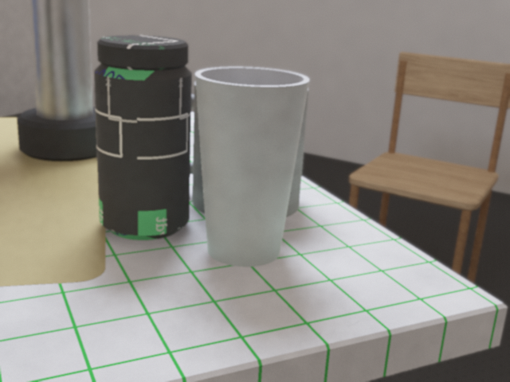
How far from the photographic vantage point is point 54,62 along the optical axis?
55.2 cm

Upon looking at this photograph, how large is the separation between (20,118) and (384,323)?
1.294 feet

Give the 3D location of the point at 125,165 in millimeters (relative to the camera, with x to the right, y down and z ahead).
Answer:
(-81, -16, 394)

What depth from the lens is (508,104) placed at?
7.242 ft

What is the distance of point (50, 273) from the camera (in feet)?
1.21

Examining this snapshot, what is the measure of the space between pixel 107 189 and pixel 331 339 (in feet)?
0.59

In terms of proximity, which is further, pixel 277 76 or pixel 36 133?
pixel 36 133

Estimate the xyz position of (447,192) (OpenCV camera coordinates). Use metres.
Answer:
(0.628, 0.007, 2.047)

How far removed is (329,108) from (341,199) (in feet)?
2.78

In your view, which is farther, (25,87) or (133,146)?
(25,87)

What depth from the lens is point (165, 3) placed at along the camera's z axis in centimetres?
432.0

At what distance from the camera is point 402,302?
0.36 m

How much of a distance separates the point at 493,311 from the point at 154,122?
229 mm

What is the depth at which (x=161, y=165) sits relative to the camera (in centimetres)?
39.7

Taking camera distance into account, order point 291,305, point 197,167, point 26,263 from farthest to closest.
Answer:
point 197,167, point 26,263, point 291,305

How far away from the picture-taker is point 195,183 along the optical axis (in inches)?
18.59

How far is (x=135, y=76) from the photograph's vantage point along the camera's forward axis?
1.234 feet
